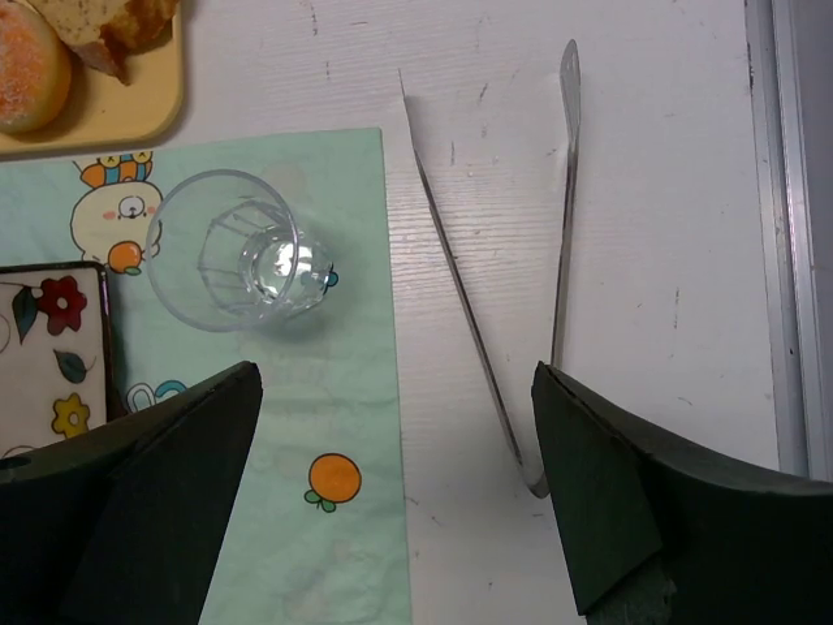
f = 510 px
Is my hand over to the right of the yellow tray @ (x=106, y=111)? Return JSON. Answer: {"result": true}
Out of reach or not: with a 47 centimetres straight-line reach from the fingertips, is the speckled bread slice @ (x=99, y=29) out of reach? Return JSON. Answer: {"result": false}
